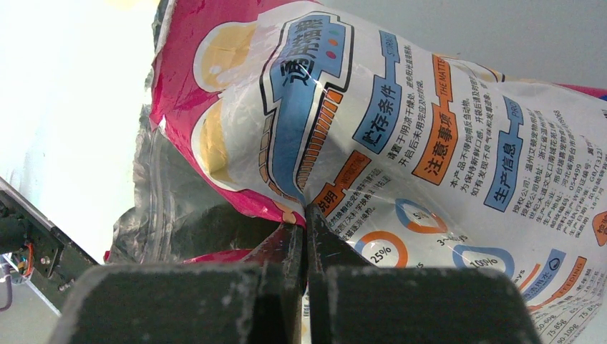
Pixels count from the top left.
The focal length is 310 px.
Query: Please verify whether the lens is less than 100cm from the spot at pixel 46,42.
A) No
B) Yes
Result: B) Yes
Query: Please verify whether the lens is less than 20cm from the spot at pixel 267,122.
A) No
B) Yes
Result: B) Yes
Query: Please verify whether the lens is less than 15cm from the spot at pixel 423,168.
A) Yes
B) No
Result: A) Yes
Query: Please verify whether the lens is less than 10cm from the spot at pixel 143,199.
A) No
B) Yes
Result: A) No
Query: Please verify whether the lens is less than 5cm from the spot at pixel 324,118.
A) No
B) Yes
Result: A) No
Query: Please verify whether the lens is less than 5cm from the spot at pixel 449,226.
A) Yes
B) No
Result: B) No
